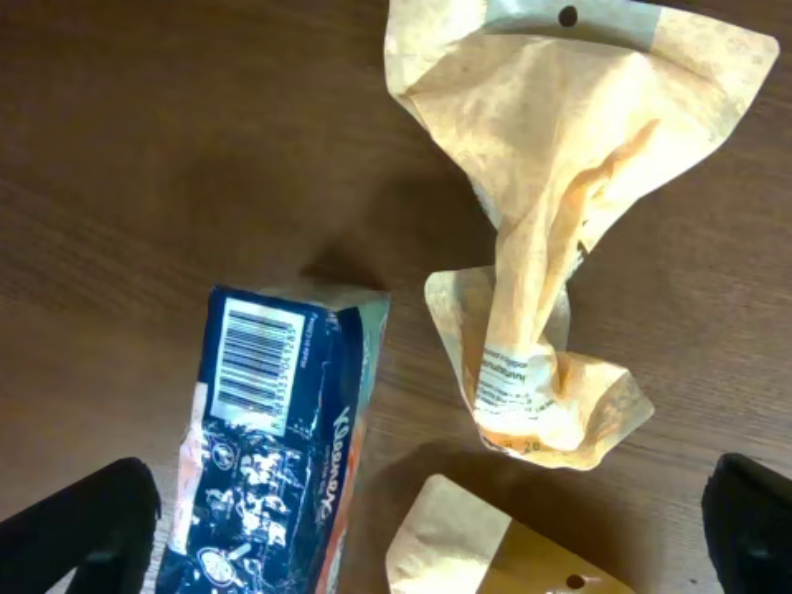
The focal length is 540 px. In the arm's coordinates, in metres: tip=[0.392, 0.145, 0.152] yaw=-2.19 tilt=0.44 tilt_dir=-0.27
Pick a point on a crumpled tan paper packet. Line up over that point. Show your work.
Crumpled tan paper packet: pixel (553, 248)
Where the gripper would land: (486, 381)
Offset right in the picture ≈ 0.023 m
Offset up in the picture ≈ 0.048 m
Picture right, in the arm's axes = (cos(yaw), sin(yaw)) = (cos(-2.19), sin(-2.19)) = (-0.580, -0.814)
Picture up, in the arm's axes = (-sin(yaw), cos(yaw)) = (0.814, -0.580)
Move = offset right * picture right + offset up * picture up = 0.023 * (-0.580, -0.814) + 0.048 * (0.814, -0.580) = (0.026, -0.047) m
Goal = tip + move = (0.392, 0.145) + (0.026, -0.047) = (0.418, 0.098) m
Length of the move = sqrt(0.026^2 + (-0.047)^2) = 0.054 m
Lined up already (within 0.02 m)? 0.054 >= 0.02, so no
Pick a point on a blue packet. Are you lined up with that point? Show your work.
Blue packet: pixel (273, 436)
Where the gripper would land: (486, 381)
Offset right in the picture ≈ -0.077 m
Offset up in the picture ≈ -0.022 m
Picture right, in the arm's axes = (cos(yaw), sin(yaw)) = (cos(-2.19), sin(-2.19)) = (-0.580, -0.814)
Picture up, in the arm's axes = (-sin(yaw), cos(yaw)) = (0.814, -0.580)
Move = offset right * picture right + offset up * picture up = -0.077 * (-0.580, -0.814) + (-0.022) * (0.814, -0.580) = (0.027, 0.075) m
Goal = tip + move = (0.392, 0.145) + (0.027, 0.075) = (0.419, 0.220) m
Length of the move = sqrt(0.027^2 + 0.075^2) = 0.080 m
Lined up (within 0.02 m)? 0.080 >= 0.02, so no
